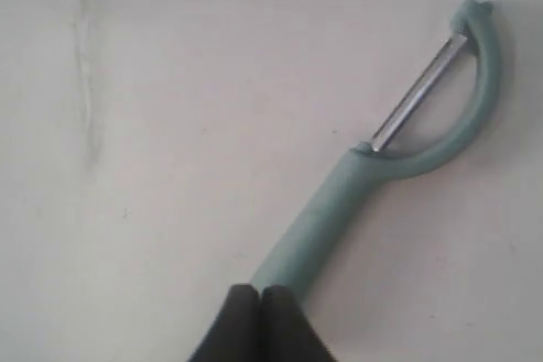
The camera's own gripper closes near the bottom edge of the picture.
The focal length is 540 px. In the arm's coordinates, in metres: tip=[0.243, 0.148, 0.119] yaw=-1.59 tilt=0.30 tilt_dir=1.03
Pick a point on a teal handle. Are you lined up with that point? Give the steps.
Teal handle: pixel (293, 263)
Going straight down, the gripper lands at: (319, 234)
Error right in the picture ≈ -0.010 m
Error up in the picture ≈ -0.013 m
Picture right, in the arm's axes = (cos(yaw), sin(yaw)) = (cos(-1.59), sin(-1.59)) = (-0.019, -1.000)
Picture up, in the arm's axes = (-sin(yaw), cos(yaw)) = (1.000, -0.019)
Move = error right * picture right + error up * picture up = -0.010 * (-0.019, -1.000) + (-0.013) * (1.000, -0.019) = (-0.013, 0.010) m
Target = tip + move = (0.243, 0.148) + (-0.013, 0.010) = (0.230, 0.158) m
Length of the move = sqrt((-0.013)^2 + 0.010^2) = 0.016 m
Lined up (within 0.02 m)? 0.016 < 0.02, so yes
